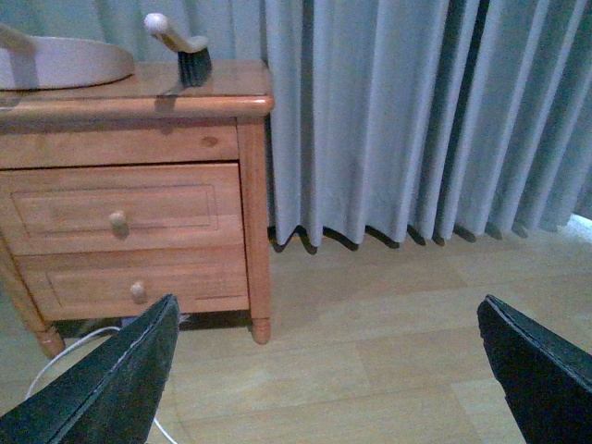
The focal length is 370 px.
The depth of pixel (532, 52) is 32 in.
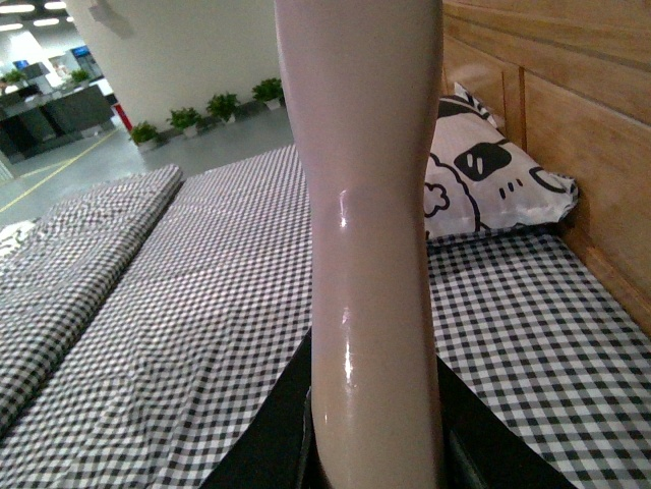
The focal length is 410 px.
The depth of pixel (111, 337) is 35 in.
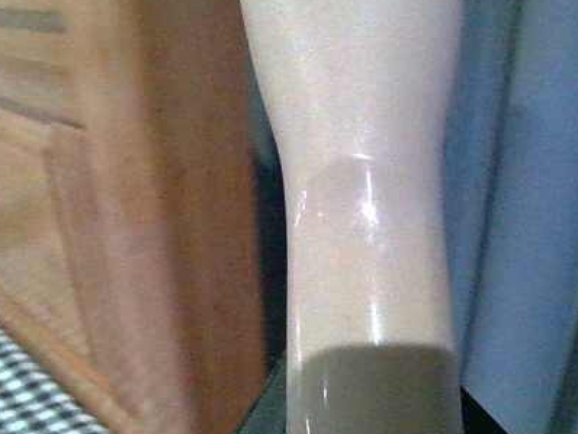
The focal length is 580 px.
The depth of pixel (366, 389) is 3 in.
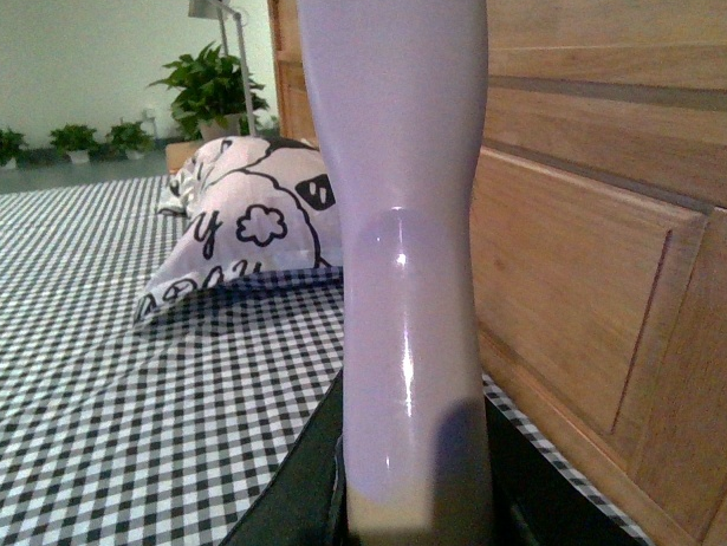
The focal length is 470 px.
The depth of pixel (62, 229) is 41 in.
